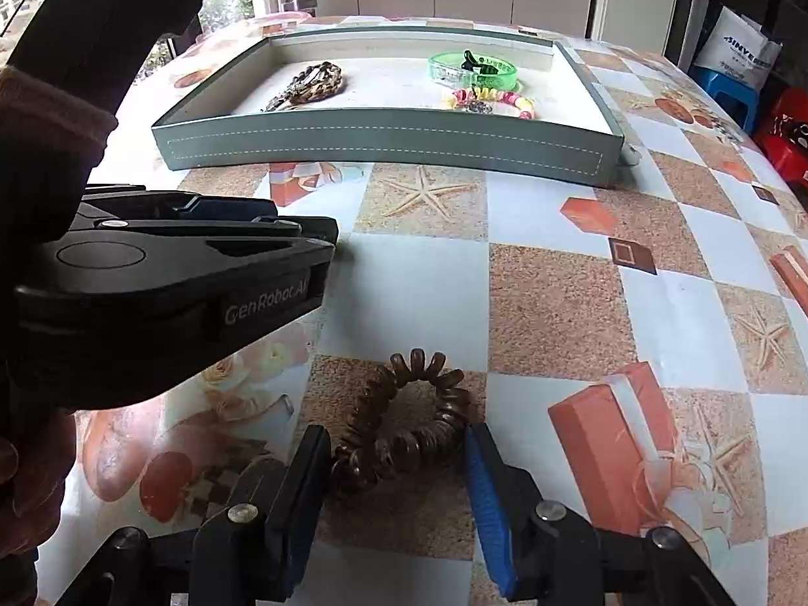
The brown hair clip is approximately 44 mm in width.
Taking depth into account, the tray at (388, 115) and the brown hair clip at (366, 457) are 167 mm apart.
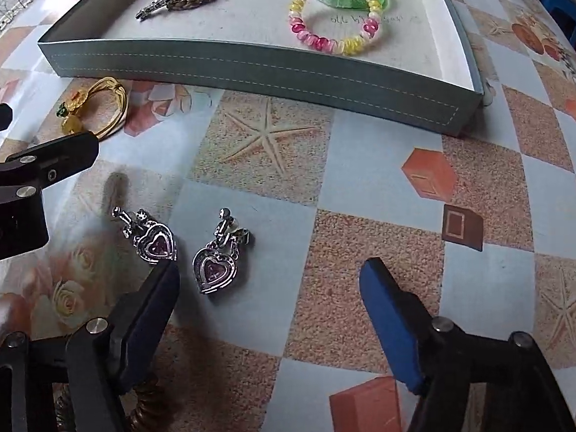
The silver heart pendant at (214, 268) is approximately 18 mm in width.
Taking depth into account, the silver heart pendant at (214, 268) and the tray at (416, 75) are 125 mm apart.
